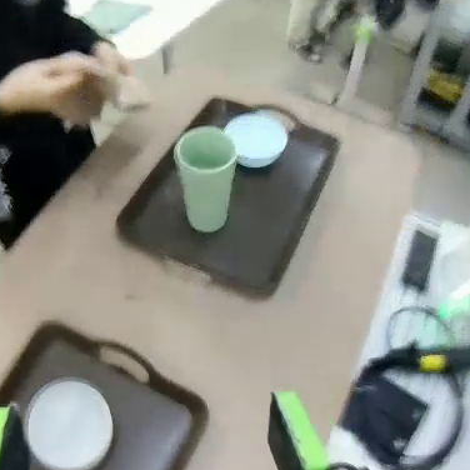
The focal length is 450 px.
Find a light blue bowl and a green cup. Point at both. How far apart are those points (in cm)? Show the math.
Light blue bowl: at (258, 135), depth ~ 80.1 cm
Green cup: at (205, 154), depth ~ 68.5 cm
Difference in the image plane ~ 12.5 cm
Depth difference = 80.1 - 68.5 = 11.6 cm
Straight-line distance = sqrt(difference in the image plane**2 + depth difference**2) = sqrt(12.5**2 + 11.6**2) = 17.1 cm
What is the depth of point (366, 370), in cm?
75.3
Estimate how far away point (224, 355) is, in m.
0.643
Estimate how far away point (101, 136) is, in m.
2.128
